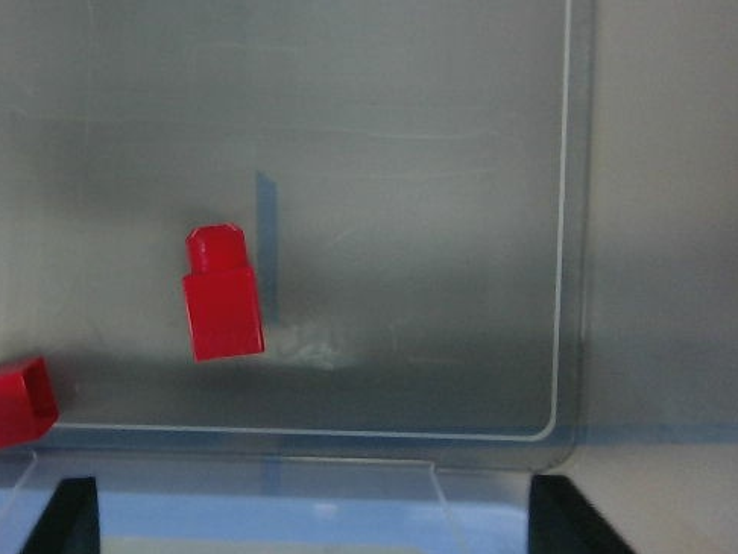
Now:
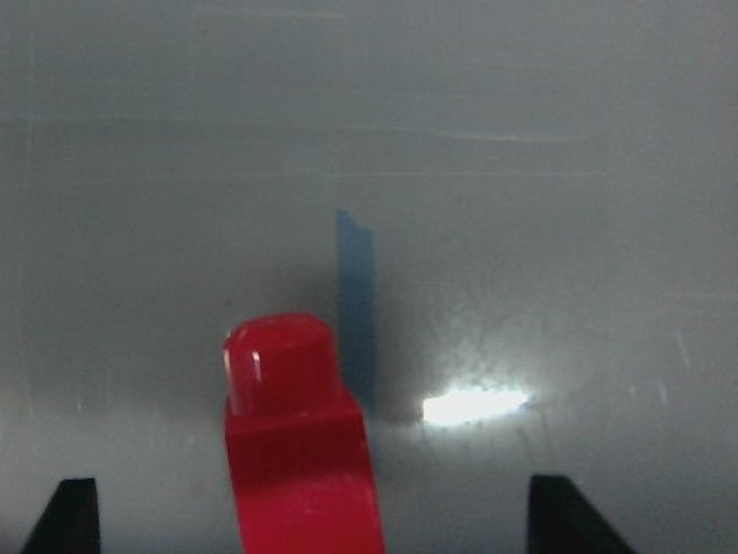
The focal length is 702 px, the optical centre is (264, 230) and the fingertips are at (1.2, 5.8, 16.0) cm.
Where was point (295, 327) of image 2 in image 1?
[223, 229]
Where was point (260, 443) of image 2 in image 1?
[200, 285]
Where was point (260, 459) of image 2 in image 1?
[200, 292]
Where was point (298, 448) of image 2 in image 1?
[220, 288]
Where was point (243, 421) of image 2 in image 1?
[193, 275]
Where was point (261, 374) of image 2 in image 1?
[204, 252]
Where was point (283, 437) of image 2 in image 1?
[212, 282]
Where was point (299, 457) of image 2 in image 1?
[220, 292]
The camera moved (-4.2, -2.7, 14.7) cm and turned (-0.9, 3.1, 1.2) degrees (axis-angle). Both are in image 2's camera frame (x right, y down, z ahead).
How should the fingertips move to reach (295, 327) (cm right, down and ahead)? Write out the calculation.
Match in image 1: (223, 229)
Lens distortion: small
Corrected for the turn = (223, 229) rotated by (0.9, -3.1, -1.2) degrees = (185, 219)
Shift in x = 185 - 295 = -110 px
Pixels from centre = 185 - 264 = -79 px
Depth = (focal length * move right - pixels from centre * move ahead) / shift = (702 * (-4.2) - (-79) * 14.7) / (-110) = (-2948.4 - (-1161.3)) / (-110) = -1787.1 / (-110) = 16.2 cm
Right of the camera = (x - centre x) * depth / focal length = (295 - 264) * 16.2 / 702 = 0.7 cm
Down from the camera = (y - centre y) * depth / focal length = (327 - 230) * 16.2 / 702 = 2.2 cm
From the fingertips = (right, down, depth) - fingertips = (0.7, 2.2, 16.2) - (1.2, 5.8, 16.0) = (-0.5, -3.6, 0.2) cm
Between the fingers? no
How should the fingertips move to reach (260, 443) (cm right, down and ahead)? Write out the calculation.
Match in image 1: (200, 285)
Lens distortion: small
Corrected for the turn = (200, 285) rotated by (0.9, -3.1, -1.2) degrees = (163, 276)
Shift in y = 276 - 443 = -167 px
Pixels from centre = 276 - 230 = 46 px
Depth = (focal length * move down - pixels from centre * move ahead) / shift = (702 * (-2.7) - 46 * 14.7) / (-167) = (-1895.4 - 676.2) / (-167) = -2571.6 / (-167) = 15.4 cm
Right of the camera = (x - centre x) * depth / focal length = (260 - 264) * 15.4 / 702 = -0.1 cm
Down from the camera = (y - centre y) * depth / focal length = (443 - 230) * 15.4 / 702 = 4.7 cm
From the fingertips = (right, down, depth) - fingertips = (-0.1, 4.7, 15.4) - (1.2, 5.8, 16.0) = (-1.3, -1.1, -0.6) cm
Between the fingers? maybe
